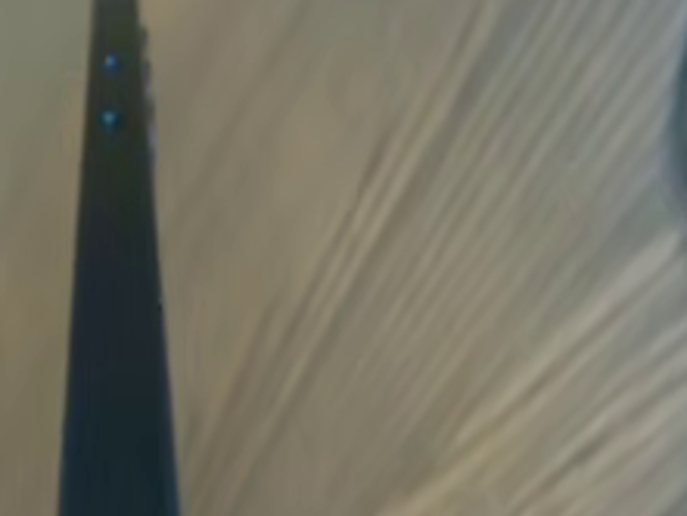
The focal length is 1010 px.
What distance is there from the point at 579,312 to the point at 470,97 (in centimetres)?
9.9

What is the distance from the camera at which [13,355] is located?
0.692m

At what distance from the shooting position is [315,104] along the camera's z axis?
490mm

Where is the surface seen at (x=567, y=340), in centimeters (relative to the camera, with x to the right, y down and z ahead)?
(8.0, 3.1, 39.1)

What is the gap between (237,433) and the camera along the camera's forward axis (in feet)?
1.693

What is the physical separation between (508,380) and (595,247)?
2.40 inches

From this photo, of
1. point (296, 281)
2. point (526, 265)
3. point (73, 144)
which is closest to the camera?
point (526, 265)

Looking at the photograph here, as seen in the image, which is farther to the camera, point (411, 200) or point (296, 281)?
point (296, 281)

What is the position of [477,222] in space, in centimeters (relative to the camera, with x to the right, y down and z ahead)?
(5.1, -1.4, 42.2)

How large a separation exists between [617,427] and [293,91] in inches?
8.81

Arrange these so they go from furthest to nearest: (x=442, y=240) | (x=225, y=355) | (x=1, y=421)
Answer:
(x=1, y=421), (x=225, y=355), (x=442, y=240)

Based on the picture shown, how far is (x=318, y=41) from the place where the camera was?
1.610 ft

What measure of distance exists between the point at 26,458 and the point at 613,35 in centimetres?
47.9

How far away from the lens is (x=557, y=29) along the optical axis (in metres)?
0.402

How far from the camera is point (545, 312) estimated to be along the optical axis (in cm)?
39.8

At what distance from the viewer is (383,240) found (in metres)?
0.455

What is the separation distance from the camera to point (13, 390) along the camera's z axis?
0.690 metres

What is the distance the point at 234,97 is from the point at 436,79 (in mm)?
132

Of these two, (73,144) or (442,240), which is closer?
(442,240)

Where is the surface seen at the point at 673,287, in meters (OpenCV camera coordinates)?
(0.108, 0.011, 0.365)

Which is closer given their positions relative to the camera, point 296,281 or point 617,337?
point 617,337

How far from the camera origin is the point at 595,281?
385 millimetres

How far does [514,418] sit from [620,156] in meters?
0.104
